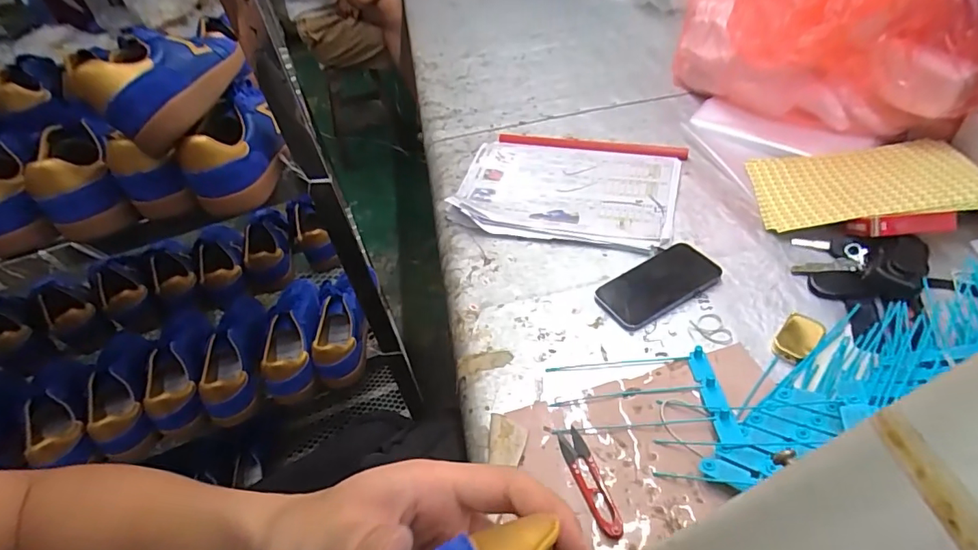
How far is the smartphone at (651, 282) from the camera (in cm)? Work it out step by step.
Edge pixels: (608, 314), (706, 256)
Actual size parallel to the image plane ≈ 13.7 cm
Size in pixels = √((706 - 608)² + (314 - 256)²) = 114 px
Focal length ≈ 500 px
Distance from the camera = focal length · actual size / size in pixels = 500 · 13.7 / 114 = 60.1 cm
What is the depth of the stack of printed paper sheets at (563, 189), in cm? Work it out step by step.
Edge pixels: (444, 199), (673, 228)
Actual size parallel to the image plane ≈ 35.0 cm
Size in pixels = √((673 - 444)² + (228 - 199)²) = 231 px
Distance from the camera = focal length · actual size / size in pixels = 500 · 35.0 / 231 = 75.8 cm
